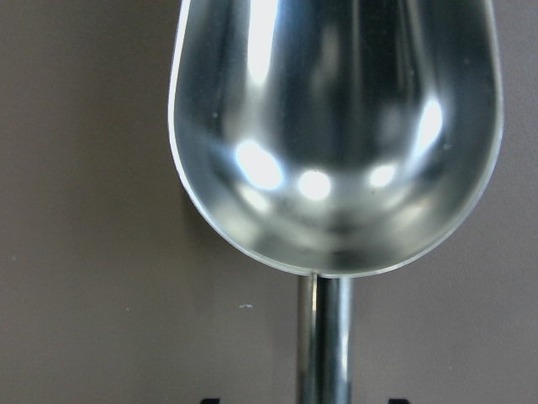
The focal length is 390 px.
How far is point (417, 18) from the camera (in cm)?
12.6
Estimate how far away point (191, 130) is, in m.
0.127
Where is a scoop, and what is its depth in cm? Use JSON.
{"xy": [334, 124], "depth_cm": 13.3}
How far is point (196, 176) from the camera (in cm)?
12.6
